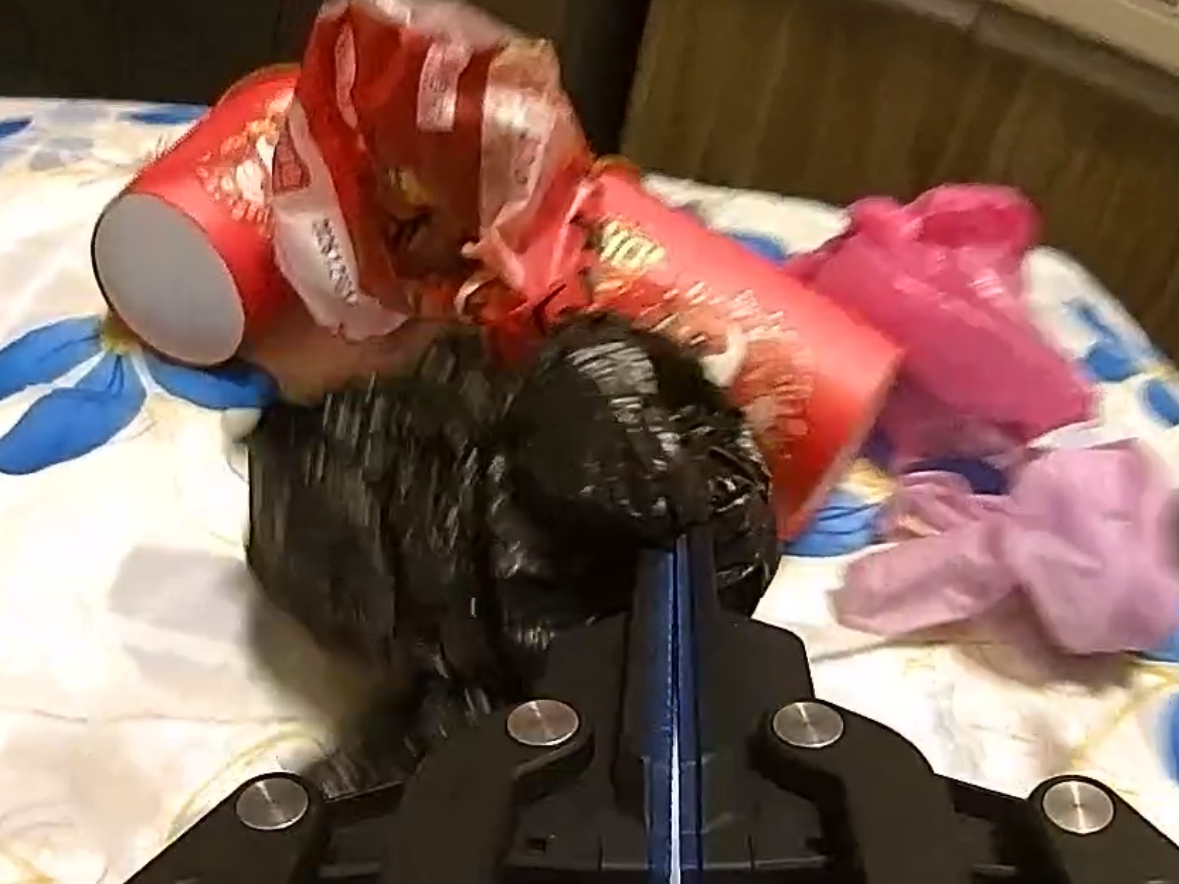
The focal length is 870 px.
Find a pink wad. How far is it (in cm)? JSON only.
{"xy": [934, 269], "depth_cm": 21.4}
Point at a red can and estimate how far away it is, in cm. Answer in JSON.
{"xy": [186, 257], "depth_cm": 18.4}
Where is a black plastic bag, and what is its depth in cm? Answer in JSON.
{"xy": [445, 513], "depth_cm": 12.2}
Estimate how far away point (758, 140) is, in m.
0.855
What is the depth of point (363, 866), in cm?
6.6
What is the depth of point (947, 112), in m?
0.775
